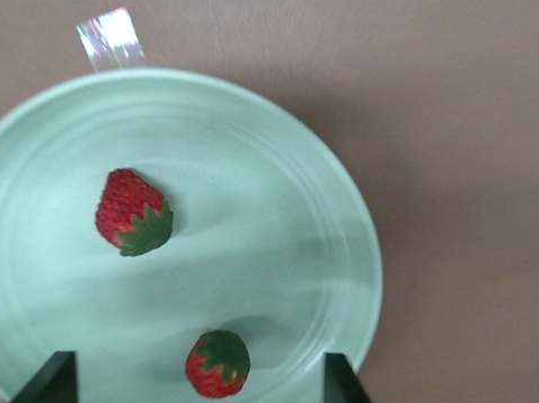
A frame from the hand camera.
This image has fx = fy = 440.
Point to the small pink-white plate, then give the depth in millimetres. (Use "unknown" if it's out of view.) unknown
